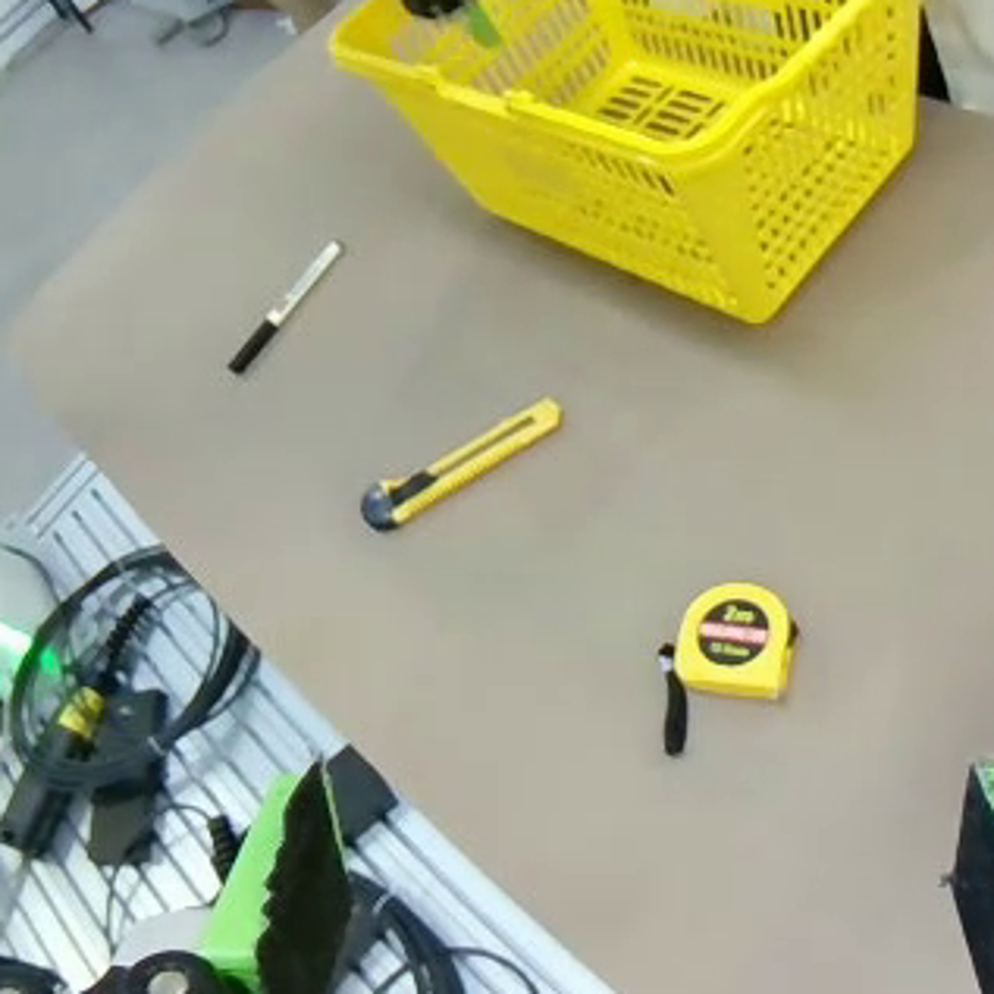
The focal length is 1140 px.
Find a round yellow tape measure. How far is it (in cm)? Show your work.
Location: (738, 631)
Endpoints: (669, 685), (789, 618)
Apparent size = sqrt((789 - 669)^2 + (685 - 618)^2) = 137 px
Real size ≈ 7.4 cm
Distance from the camera = focal length * real size / apparent size = 1140 * 7.4 / 137 = 61.6 cm
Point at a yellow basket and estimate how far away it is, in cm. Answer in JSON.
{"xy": [738, 161], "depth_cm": 58.2}
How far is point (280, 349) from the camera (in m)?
0.861
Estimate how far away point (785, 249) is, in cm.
67.9
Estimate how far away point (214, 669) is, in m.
0.862
